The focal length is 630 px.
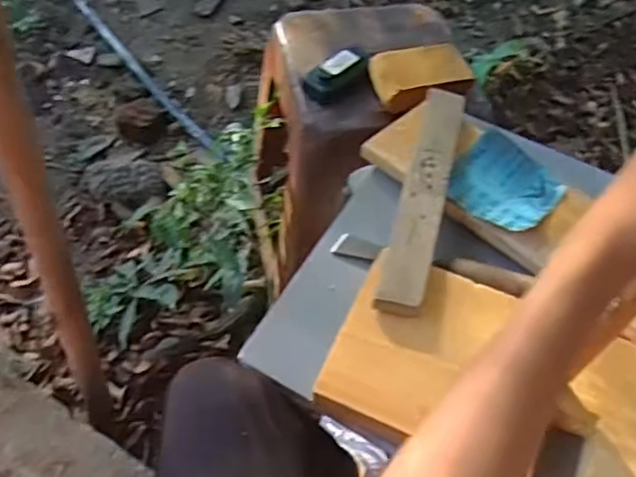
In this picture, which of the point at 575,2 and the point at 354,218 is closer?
the point at 354,218

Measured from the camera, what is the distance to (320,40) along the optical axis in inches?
34.23

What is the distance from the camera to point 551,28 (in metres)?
1.643

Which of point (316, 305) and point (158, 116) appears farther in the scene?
point (158, 116)

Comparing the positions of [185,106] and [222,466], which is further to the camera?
[185,106]

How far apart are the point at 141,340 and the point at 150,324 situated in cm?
3.2

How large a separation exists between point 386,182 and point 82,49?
1.127m

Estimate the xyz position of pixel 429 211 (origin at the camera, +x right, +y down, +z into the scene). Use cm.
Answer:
(10.9, -2.6, 61.2)

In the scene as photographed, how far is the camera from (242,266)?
912 mm

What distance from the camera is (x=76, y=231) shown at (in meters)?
1.195

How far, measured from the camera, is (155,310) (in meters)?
1.054

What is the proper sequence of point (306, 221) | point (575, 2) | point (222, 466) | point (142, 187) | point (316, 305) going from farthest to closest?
point (575, 2)
point (142, 187)
point (306, 221)
point (316, 305)
point (222, 466)

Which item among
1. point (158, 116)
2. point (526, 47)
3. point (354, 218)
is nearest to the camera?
point (354, 218)

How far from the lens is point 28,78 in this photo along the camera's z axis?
1.472 m

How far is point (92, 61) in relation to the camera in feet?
4.929

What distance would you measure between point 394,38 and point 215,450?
62.3cm

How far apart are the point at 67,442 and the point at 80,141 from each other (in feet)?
2.393

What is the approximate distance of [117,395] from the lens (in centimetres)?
96.7

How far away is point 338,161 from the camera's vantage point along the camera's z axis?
781 millimetres

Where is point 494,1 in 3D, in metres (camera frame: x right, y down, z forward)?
(0.478, -0.643, 1.697)

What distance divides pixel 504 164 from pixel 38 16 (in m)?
1.350

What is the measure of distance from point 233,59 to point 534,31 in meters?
0.773

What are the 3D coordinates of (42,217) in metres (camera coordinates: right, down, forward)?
(-0.293, -0.022, 0.665)
